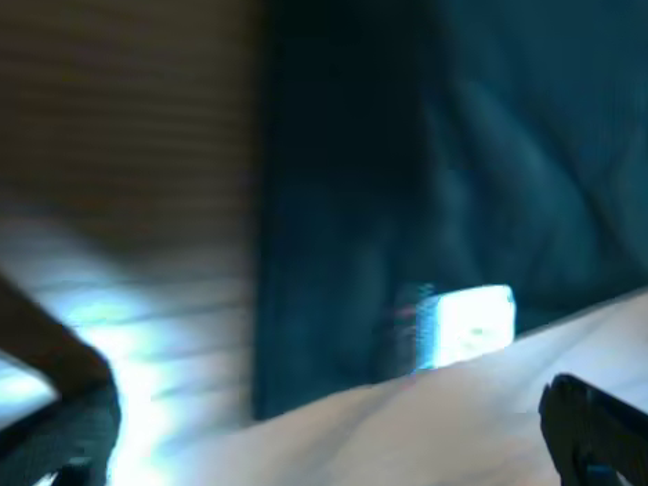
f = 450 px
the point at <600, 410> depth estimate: 7.6 centimeters.
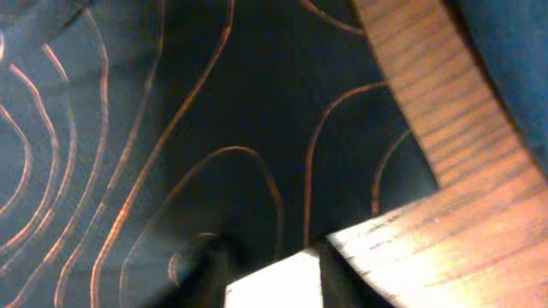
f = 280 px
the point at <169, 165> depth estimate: 8.8 centimeters.
